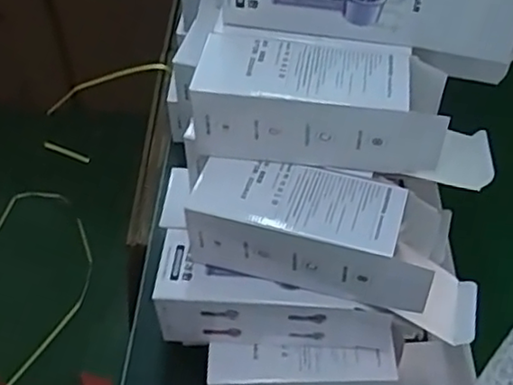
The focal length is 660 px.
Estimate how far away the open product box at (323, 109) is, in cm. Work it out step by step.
Edge pixels: (188, 95), (484, 133)
Physical size ~ 23.8 cm
Size in pixels = sqrt((484 - 188)**2 + (133 - 95)**2) = 298 px
Depth = focal length * physical size / size in pixels = 660 * 23.8 / 298 = 52.7 cm
